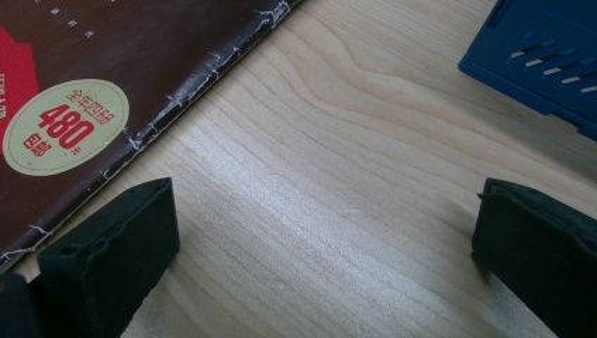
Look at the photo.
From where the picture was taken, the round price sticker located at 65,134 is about 0.114 m away.
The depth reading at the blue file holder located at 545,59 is 0.105 m.
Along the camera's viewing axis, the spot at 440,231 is 0.097 m out.
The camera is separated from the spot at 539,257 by 0.063 m.
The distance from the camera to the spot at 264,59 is 0.131 m.
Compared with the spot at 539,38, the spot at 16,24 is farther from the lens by 0.038 m.
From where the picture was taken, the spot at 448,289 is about 0.090 m away.
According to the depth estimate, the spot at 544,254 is 0.062 m from the camera.
